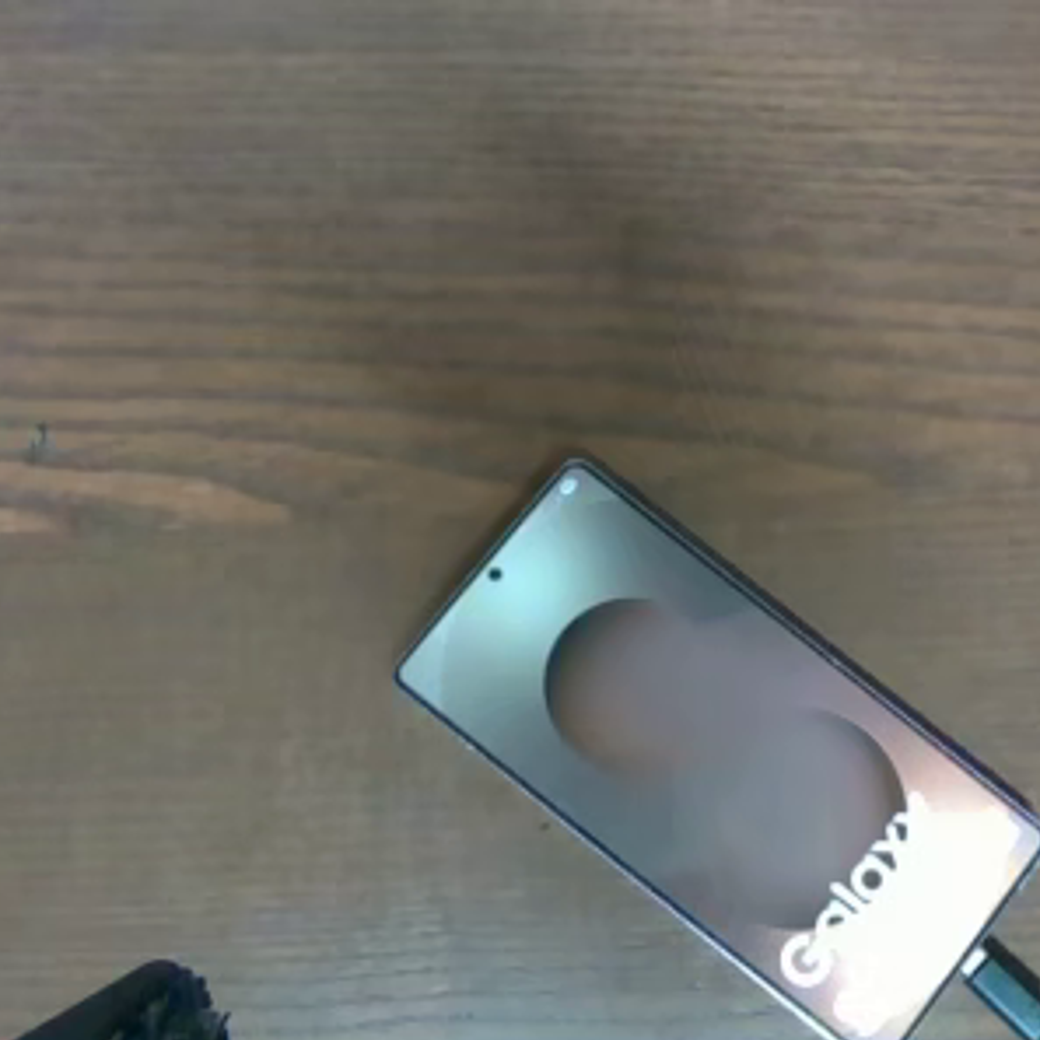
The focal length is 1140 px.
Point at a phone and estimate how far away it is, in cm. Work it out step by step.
Location: (621, 670)
Edges: (480, 563), (964, 950)
Size in the image = √((964 − 480)² + (950 − 563)²) = 620 px
True size ≈ 15.9 cm
Distance from the camera = focal length × true size ÷ size in the image = 1140 × 15.9 ÷ 620 = 29.2 cm
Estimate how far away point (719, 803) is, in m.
0.291
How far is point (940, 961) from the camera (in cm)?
28.8
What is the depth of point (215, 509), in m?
0.303
